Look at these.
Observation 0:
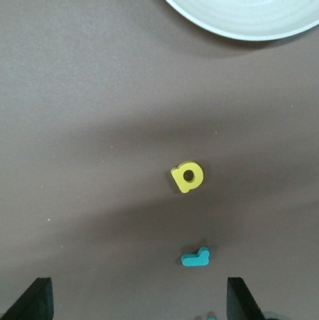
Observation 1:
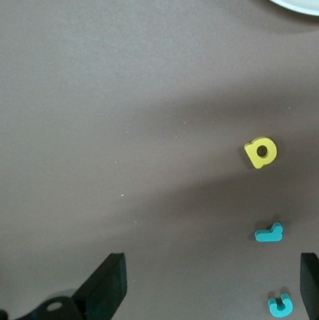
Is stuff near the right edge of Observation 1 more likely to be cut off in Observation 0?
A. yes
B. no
B
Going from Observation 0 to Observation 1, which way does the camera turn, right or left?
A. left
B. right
A
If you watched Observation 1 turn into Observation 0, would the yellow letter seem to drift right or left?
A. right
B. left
B
